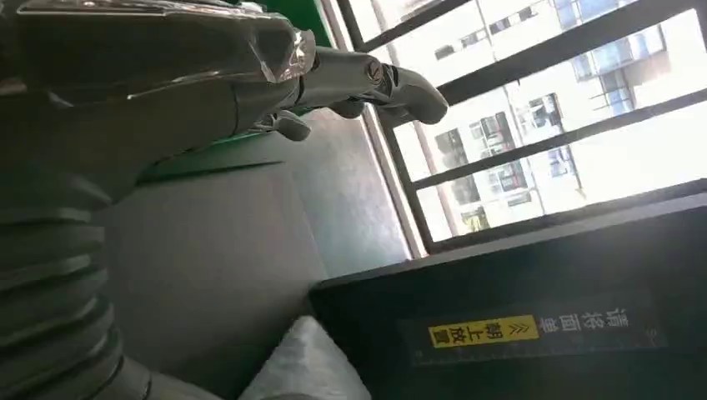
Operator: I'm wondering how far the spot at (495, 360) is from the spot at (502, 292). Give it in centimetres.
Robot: roughly 6.5 cm
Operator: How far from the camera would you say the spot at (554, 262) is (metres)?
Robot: roughly 0.280 m
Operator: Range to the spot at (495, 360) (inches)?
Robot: roughly 12.4 in
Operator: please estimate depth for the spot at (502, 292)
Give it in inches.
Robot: roughly 11.9 in
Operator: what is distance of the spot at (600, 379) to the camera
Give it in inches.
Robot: roughly 11.1 in
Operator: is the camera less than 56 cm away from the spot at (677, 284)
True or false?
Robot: true
